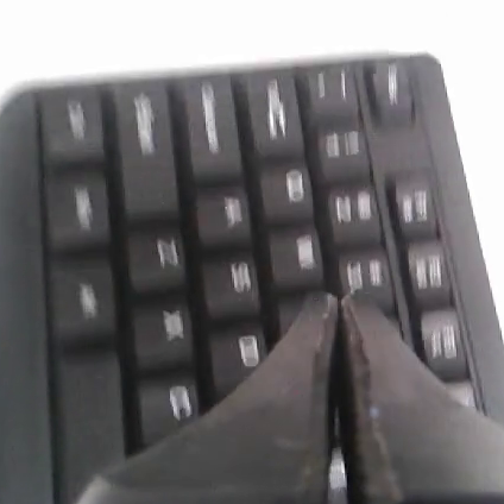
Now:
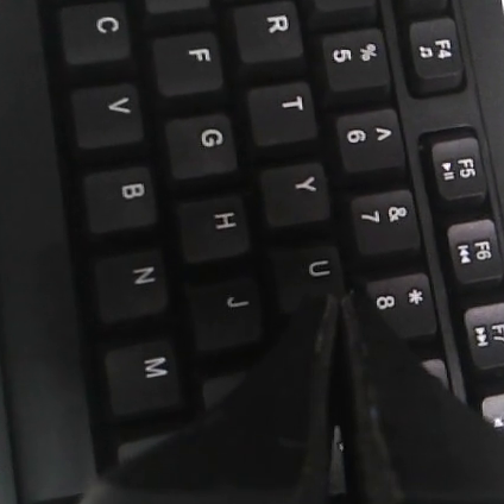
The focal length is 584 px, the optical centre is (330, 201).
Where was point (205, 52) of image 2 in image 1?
hidden
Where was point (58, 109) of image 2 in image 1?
hidden
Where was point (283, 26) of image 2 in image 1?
hidden
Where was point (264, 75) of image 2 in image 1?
hidden
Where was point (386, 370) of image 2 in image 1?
on the gripper
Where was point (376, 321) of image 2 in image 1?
on the gripper
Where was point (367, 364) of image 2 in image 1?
on the gripper
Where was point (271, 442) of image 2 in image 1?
on the gripper
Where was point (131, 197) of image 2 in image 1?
out of view
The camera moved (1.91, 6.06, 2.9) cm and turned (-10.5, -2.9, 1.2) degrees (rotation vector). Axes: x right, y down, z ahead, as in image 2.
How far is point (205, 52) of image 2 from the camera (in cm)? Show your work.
In image 1: hidden, so can't triangulate
Depth by eye ≈ 13.3 cm
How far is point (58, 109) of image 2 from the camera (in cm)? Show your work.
In image 1: hidden, so can't triangulate
Depth by eye ≈ 13.0 cm
